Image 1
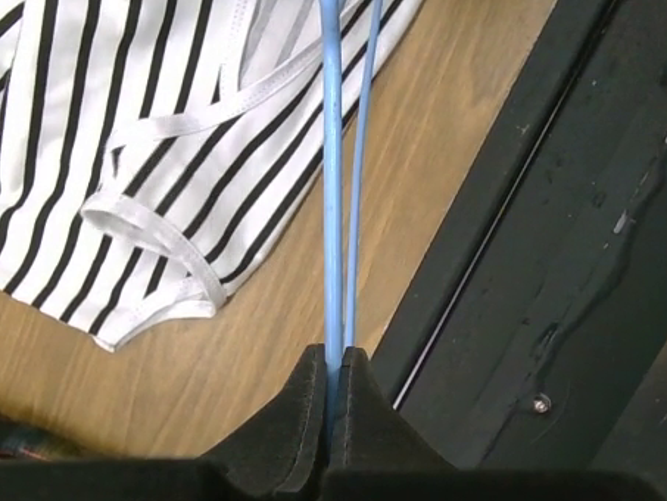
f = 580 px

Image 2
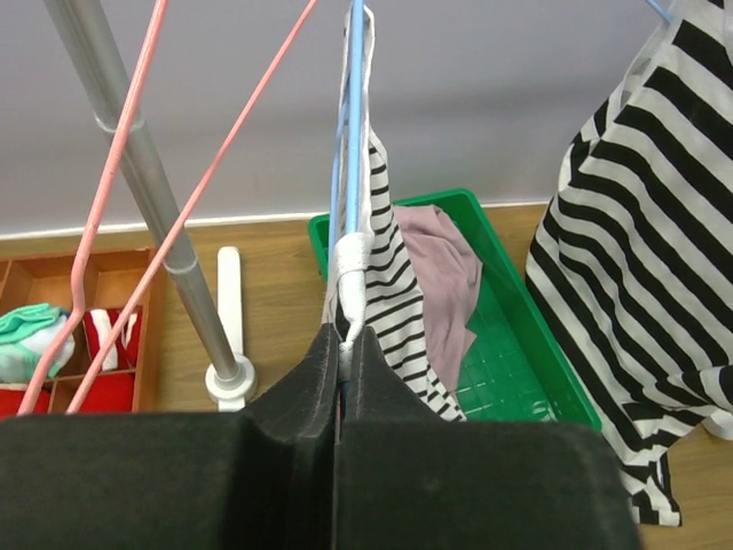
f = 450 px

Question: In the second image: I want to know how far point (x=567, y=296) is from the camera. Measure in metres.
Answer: 0.587 m

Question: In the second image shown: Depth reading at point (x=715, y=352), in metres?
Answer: 0.423 m

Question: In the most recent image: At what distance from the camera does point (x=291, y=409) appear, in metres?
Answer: 0.081 m

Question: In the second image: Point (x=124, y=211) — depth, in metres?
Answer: 0.636 m

